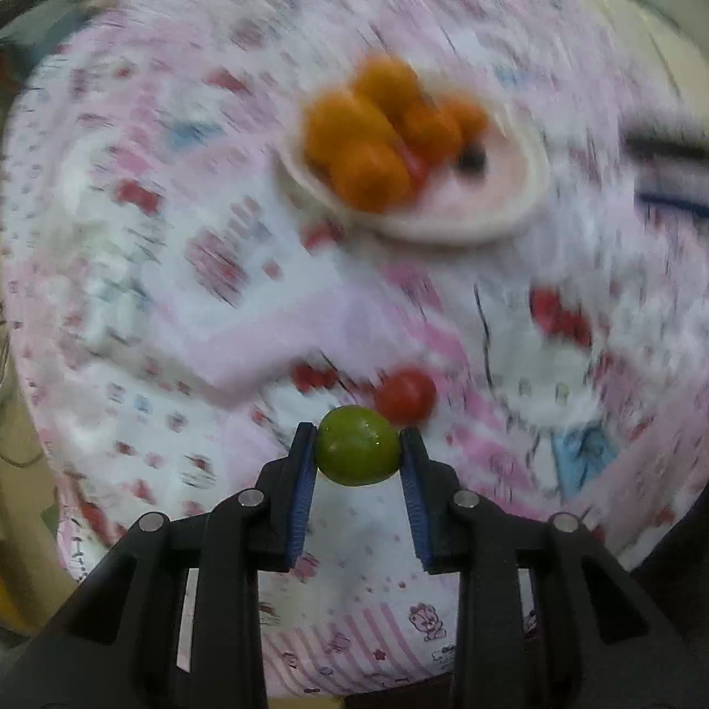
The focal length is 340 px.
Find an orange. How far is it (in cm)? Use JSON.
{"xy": [368, 175], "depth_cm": 15.9}
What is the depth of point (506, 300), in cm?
19.3
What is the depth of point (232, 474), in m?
0.150
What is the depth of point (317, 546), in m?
0.144
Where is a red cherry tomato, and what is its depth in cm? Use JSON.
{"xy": [404, 397], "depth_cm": 16.0}
